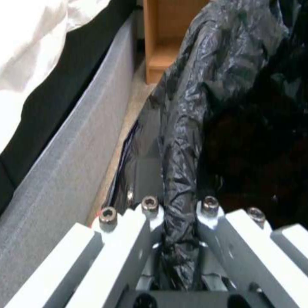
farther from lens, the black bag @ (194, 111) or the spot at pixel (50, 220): The spot at pixel (50, 220).
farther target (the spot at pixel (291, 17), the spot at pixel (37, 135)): The spot at pixel (37, 135).
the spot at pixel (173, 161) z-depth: 0.109m.
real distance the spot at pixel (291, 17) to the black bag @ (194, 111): 0.095m.
